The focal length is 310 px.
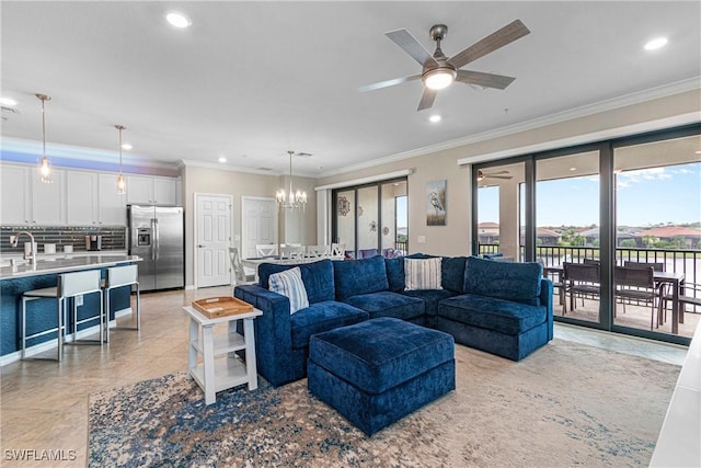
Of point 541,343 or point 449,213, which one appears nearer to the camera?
point 541,343

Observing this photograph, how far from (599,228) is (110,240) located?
810 centimetres

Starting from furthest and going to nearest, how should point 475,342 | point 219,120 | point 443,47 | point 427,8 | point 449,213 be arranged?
point 449,213 > point 219,120 > point 475,342 > point 443,47 > point 427,8

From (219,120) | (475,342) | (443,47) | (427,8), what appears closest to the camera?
(427,8)

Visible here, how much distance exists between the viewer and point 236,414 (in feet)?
7.00

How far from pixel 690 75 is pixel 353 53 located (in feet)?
10.6

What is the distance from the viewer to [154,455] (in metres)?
1.75

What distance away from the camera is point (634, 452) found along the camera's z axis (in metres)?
1.77

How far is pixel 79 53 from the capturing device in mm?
2570

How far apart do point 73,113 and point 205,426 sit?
163 inches

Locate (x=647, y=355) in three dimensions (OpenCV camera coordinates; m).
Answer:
(2.94, 1.20, 3.10)

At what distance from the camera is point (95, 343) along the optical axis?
3.48m

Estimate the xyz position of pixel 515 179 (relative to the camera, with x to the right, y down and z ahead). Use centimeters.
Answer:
(246, -82, 467)

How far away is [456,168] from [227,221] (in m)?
4.91

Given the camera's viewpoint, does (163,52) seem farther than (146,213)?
No

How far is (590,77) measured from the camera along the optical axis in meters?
3.01

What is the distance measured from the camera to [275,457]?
173cm

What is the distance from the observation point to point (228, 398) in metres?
2.34

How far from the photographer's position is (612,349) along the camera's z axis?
10.8 feet

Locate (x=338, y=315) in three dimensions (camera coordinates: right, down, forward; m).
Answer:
(-0.11, 0.75, 2.88)

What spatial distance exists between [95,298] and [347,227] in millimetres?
4985

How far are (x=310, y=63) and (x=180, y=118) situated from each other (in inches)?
90.0
